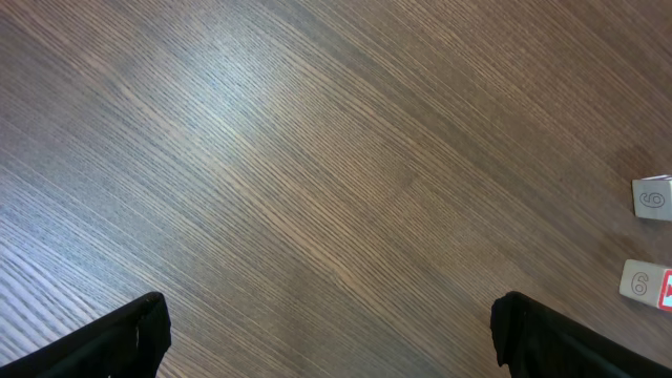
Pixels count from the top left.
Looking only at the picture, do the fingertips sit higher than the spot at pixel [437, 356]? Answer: Yes.
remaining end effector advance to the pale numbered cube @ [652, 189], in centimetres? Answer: About 15.9 centimetres along the axis.
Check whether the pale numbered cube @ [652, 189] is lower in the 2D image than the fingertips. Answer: No.
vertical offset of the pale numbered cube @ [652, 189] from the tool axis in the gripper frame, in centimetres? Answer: Go 4.0 centimetres down.
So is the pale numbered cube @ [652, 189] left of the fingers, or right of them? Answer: I'd say right.
